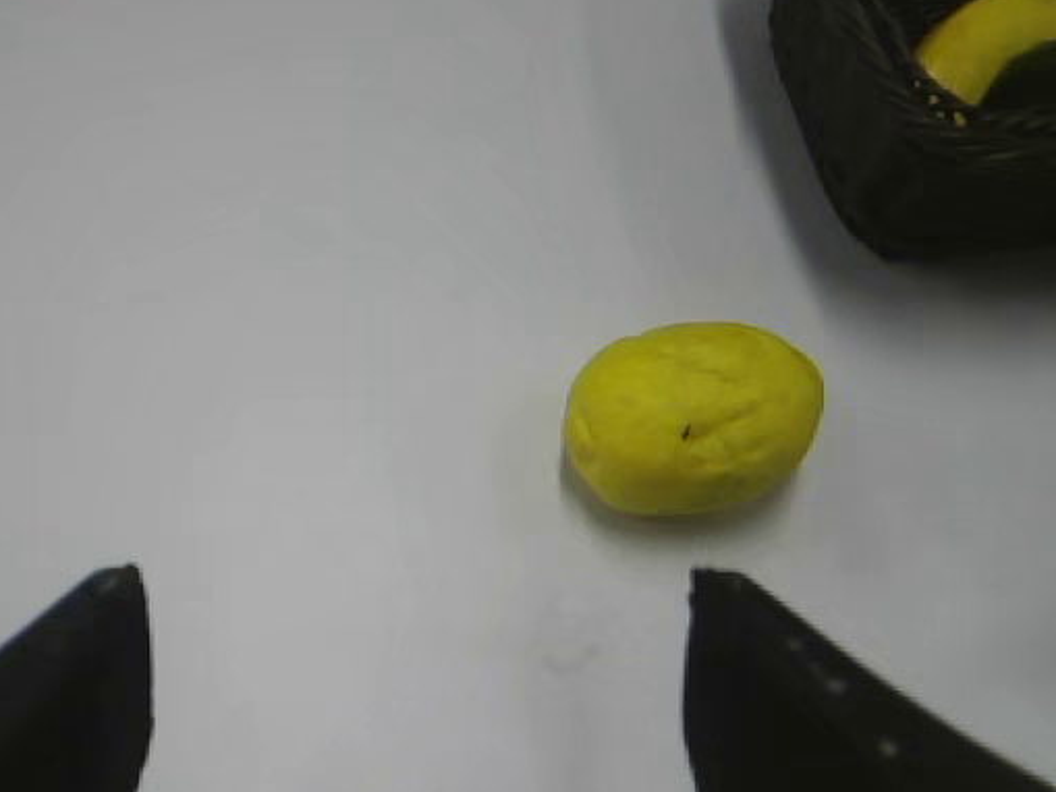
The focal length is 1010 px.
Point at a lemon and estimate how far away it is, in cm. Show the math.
Location: (693, 415)
Edge pixels: (562, 430), (822, 408)
Size in pixels = √((822 - 562)² + (430 - 408)²) = 261 px
Real size ≈ 8.1 cm
Distance from the camera = focal length × real size / size in pixels = 1010 × 8.1 / 261 = 31.3 cm
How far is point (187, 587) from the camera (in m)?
0.35
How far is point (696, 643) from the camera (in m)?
0.11
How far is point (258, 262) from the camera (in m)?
0.41
